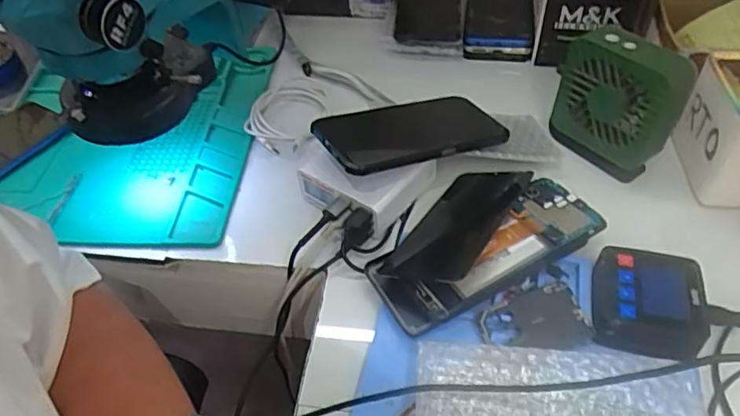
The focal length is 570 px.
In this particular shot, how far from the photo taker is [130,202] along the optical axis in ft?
1.698

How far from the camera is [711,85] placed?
490 mm

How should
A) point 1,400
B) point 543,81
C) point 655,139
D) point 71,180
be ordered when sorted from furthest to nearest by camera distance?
point 543,81 → point 71,180 → point 655,139 → point 1,400

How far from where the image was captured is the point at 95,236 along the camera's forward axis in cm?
49.1

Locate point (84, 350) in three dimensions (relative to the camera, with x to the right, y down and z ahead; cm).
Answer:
(-17.0, 8.5, 34.2)

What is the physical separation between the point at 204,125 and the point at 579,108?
1.191 feet

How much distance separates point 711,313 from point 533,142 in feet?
0.680

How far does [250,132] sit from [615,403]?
394 mm

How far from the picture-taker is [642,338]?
0.378 m

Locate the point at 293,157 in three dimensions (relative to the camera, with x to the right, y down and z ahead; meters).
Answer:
(-0.073, -0.048, 0.548)

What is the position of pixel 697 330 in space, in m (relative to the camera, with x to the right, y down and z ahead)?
(0.217, 0.082, 0.380)

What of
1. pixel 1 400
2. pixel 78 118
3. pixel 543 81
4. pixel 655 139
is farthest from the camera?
pixel 543 81

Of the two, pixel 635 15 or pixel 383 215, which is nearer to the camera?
pixel 383 215

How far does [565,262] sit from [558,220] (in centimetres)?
3.3

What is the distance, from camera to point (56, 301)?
32.8 cm

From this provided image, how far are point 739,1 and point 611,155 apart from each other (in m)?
0.188

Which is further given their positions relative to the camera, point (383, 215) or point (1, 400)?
point (383, 215)

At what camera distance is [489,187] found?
0.513m

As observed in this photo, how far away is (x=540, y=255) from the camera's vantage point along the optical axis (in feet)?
1.391

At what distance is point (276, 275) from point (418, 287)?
128 mm

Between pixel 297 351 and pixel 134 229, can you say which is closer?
pixel 134 229

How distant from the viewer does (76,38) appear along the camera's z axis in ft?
1.128

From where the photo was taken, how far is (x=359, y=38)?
0.686m
